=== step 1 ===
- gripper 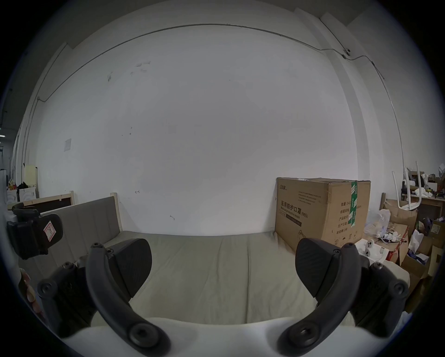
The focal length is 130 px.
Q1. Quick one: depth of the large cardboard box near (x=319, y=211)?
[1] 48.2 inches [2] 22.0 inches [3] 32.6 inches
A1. 2

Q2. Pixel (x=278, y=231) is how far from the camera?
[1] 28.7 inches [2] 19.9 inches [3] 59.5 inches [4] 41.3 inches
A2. 4

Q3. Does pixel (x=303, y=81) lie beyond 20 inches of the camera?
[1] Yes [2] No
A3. 1

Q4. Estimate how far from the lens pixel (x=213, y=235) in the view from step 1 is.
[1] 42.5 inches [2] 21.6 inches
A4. 1

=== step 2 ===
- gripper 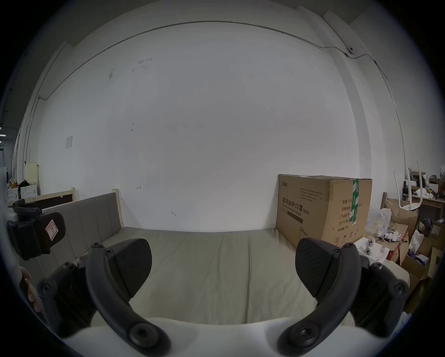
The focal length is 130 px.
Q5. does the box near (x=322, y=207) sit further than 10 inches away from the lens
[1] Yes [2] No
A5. 1

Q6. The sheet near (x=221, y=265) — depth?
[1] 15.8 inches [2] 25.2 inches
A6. 2

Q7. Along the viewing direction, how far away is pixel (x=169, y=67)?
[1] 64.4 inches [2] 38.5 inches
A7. 2

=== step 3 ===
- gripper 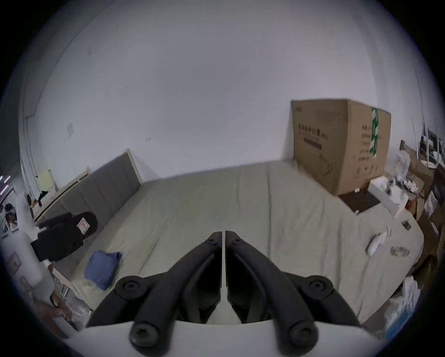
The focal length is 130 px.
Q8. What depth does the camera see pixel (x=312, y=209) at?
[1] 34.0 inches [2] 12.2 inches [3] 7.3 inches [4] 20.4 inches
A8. 4

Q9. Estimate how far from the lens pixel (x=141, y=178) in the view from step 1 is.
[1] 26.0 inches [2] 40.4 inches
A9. 2

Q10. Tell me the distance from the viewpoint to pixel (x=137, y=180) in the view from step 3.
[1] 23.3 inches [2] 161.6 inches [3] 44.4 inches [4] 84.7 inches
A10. 3

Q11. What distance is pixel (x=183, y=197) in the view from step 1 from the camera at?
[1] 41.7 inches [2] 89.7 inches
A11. 1

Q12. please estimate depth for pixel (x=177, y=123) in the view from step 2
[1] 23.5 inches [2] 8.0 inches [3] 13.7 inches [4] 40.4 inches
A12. 4

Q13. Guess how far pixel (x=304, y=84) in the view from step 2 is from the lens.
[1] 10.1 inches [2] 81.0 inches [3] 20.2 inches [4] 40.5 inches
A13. 4

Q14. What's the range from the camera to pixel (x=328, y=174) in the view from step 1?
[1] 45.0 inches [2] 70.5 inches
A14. 1

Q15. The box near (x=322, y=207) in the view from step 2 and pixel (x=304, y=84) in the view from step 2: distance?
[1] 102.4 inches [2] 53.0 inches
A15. 2

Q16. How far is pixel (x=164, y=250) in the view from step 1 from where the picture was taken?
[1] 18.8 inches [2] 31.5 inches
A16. 2

